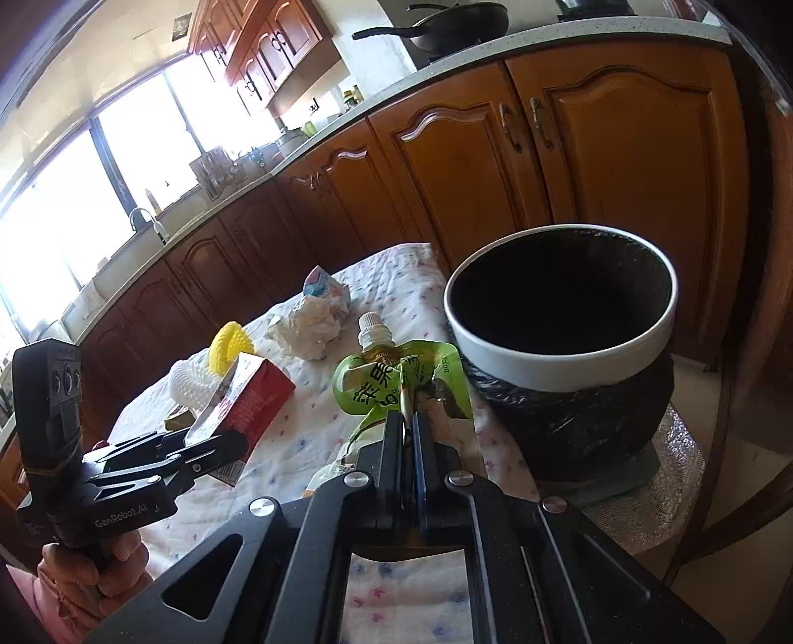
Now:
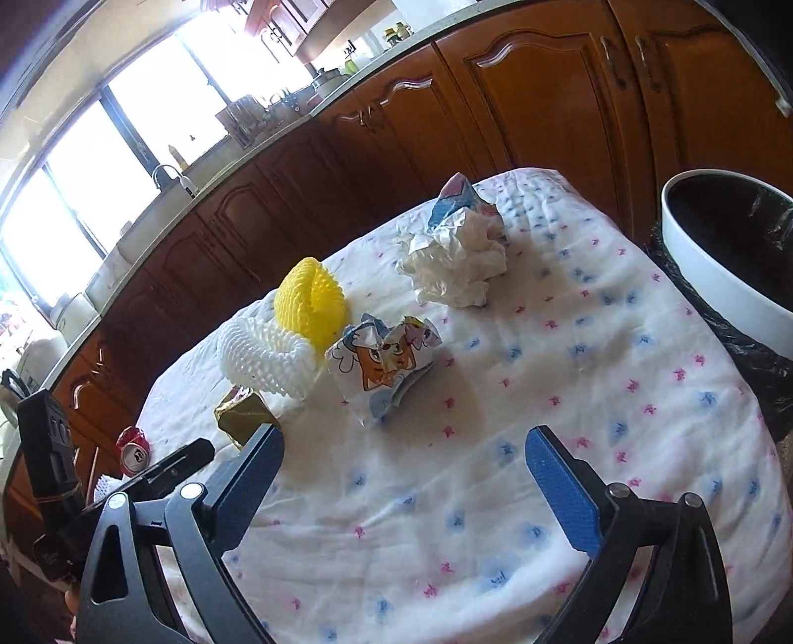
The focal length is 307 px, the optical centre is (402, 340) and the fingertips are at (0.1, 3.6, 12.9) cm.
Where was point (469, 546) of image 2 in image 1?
[275, 494]
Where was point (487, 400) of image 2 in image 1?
[302, 415]
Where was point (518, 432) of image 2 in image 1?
[311, 433]
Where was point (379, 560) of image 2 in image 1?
[236, 503]
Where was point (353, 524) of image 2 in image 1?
[228, 485]
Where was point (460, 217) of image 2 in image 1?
[301, 303]
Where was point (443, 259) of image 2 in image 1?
[286, 331]
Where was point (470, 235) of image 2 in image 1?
[306, 315]
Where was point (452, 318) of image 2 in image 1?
[303, 367]
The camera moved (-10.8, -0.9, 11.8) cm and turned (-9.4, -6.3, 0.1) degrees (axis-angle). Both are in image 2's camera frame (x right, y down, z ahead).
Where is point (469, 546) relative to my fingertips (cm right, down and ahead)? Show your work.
In image 1: (275, 494)
Lens distortion: too large to triangulate
Depth by eye ≈ 11.7 cm
Right of the camera ≈ 3.2 cm
Down from the camera ≈ 9.6 cm
Offset = (right, down, depth) - fingertips = (3.2, 9.6, 11.7) - (0.1, 3.6, 12.9) = (3.1, 6.0, -1.2) cm
Between the fingers? no
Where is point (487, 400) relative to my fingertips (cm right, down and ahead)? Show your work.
In image 1: (302, 415)
Lens distortion: too large to triangulate
Depth by eye ≈ 16.5 cm
Right of the camera ≈ 4.8 cm
Down from the camera ≈ 3.3 cm
Offset = (right, down, depth) - fingertips = (4.8, 3.3, 16.5) - (0.1, 3.6, 12.9) = (4.7, -0.3, 3.6) cm
Between the fingers? no
